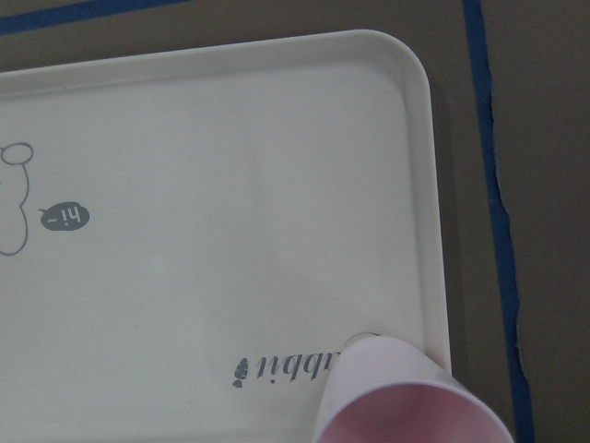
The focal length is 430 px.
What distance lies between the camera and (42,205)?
242 mm

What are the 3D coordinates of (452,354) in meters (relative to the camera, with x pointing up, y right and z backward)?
(-0.072, 0.086, -0.235)

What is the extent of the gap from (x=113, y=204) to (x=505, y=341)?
0.749 ft

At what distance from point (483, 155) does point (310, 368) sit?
0.489 feet

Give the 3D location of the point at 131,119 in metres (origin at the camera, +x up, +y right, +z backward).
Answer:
(0.058, -0.091, -0.237)

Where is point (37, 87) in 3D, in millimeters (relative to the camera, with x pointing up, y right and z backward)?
(76, -143, -236)

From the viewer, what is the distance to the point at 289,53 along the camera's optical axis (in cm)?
22.5

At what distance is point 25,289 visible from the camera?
0.805 ft

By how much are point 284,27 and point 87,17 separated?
111mm

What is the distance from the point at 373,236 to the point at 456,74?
0.097 metres

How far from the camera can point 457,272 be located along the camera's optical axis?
0.233 metres

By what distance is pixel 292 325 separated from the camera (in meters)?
0.237

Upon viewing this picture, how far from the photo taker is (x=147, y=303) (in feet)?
0.792

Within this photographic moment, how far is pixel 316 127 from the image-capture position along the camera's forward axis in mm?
231

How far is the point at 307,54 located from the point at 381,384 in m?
0.165

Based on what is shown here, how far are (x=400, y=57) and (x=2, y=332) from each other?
0.270 meters

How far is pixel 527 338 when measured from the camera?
0.761ft

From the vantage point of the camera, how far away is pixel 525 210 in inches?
9.01
